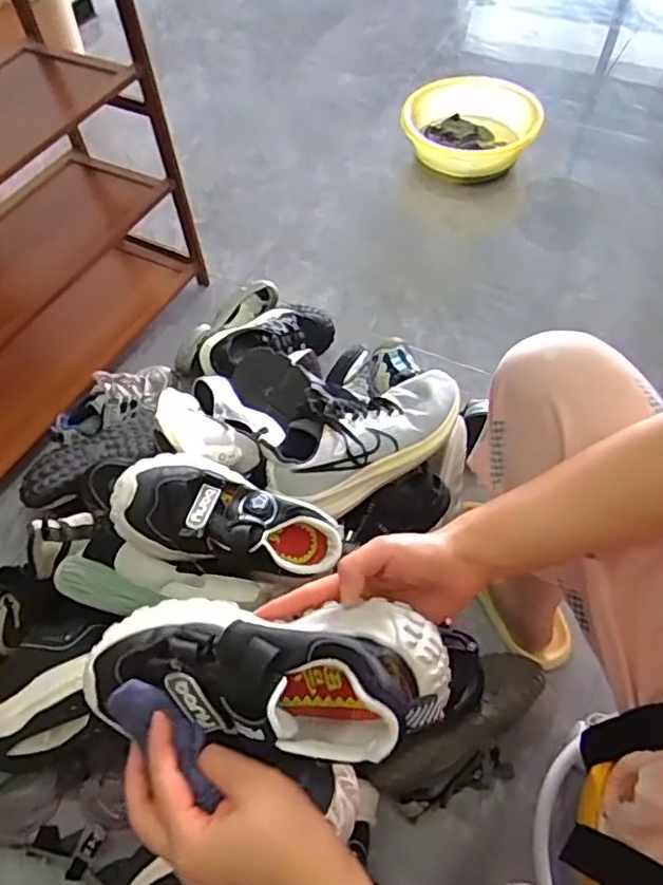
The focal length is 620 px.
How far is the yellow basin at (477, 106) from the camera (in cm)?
135.0
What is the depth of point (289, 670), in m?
0.358
